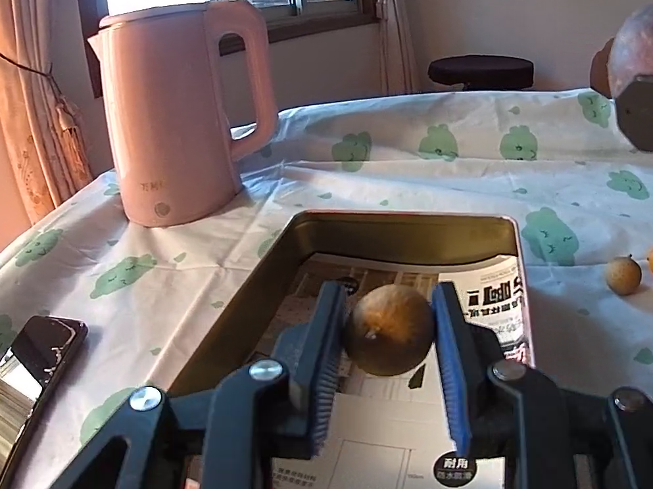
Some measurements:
From the camera's view, to reach the dark brown round fruit near (390, 332), which way must the small yellow fruit near (623, 272) travel horizontally?
Options: right | left
left

The pink kettle won't move. To reach it, does the small yellow fruit near (623, 272) go up or down in the image?
Options: up | down
up

Look at the small yellow fruit near (623, 272). Is the dark brown round fruit near (390, 332) farther from the camera than that, or closer?
Options: farther | closer
closer

Which way in the image, up or down, should the robot move the pink kettle to put it at the dark brown round fruit near (390, 332)?
Options: up | down
down

What horizontal direction, left or right, takes the dark brown round fruit near (390, 332) to the pink kettle in this picture?
Options: right | left
left

If a person carried the pink kettle to the dark brown round fruit near (390, 332), would they be moving it farther from the camera or closer to the camera?
Options: farther | closer
closer

